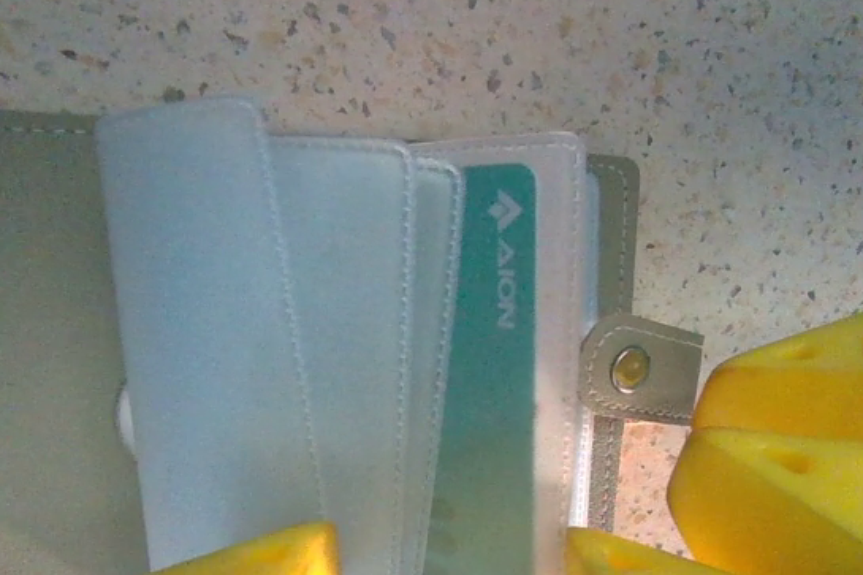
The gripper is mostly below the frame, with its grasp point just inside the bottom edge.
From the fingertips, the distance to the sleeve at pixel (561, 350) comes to 0.039m.
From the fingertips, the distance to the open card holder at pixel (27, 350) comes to 0.080m.
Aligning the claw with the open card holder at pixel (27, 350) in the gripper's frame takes 0.073m to the left and 0.022m up.
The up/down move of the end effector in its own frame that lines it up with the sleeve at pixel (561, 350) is 0.022m up.
